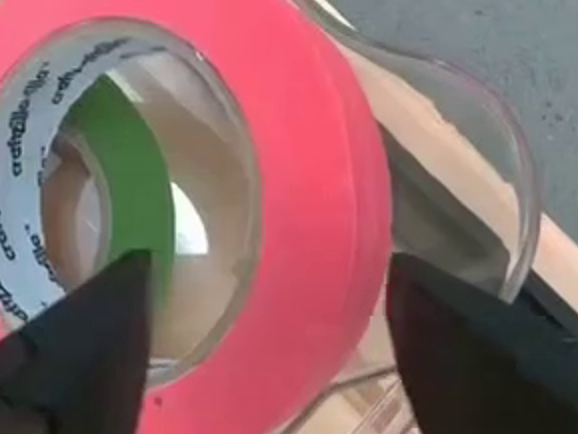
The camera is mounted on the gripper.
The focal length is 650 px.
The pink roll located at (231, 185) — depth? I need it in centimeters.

Depth: 18 cm.

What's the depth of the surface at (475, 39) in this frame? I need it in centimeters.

It's 113 cm away.

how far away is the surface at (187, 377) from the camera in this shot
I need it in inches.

Roughly 5 in.

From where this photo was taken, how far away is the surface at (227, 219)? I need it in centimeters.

Looks like 18 cm.

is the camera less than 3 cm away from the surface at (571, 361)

no

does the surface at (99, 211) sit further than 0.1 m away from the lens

yes

